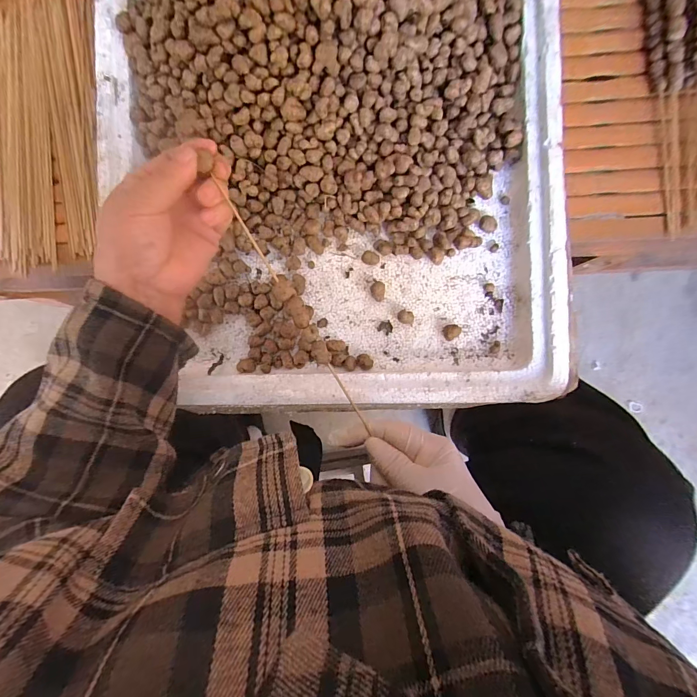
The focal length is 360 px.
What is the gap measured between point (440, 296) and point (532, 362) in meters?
0.107

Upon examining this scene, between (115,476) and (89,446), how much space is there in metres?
0.026

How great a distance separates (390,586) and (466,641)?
0.103 ft

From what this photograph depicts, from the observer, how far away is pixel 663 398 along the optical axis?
0.751 meters

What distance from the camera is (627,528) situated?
0.339 metres

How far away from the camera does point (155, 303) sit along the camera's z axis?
0.835ft

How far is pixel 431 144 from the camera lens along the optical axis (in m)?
0.348

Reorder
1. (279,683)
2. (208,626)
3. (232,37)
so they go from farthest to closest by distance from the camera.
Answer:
(232,37)
(208,626)
(279,683)

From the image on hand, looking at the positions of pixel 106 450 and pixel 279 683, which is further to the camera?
pixel 106 450

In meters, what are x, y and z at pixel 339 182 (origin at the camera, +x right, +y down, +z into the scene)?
(-0.009, -0.163, 0.355)

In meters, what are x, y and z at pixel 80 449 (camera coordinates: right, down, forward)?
(-0.174, 0.065, 0.234)

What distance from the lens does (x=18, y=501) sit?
0.211 m

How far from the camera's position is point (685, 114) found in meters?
0.372

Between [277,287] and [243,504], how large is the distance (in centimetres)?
24.8

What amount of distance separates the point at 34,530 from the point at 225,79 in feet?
1.240

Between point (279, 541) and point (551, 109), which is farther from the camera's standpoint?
point (551, 109)

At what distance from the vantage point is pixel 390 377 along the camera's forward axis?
348 mm

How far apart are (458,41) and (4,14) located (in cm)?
53.5

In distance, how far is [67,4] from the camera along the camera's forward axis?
1.378 feet

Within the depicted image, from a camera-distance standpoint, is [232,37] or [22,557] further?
[232,37]

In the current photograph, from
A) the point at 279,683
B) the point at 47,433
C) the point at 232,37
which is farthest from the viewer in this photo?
the point at 232,37

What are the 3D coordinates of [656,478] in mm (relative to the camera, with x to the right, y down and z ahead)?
(259, 110, 304)

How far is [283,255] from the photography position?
1.239ft
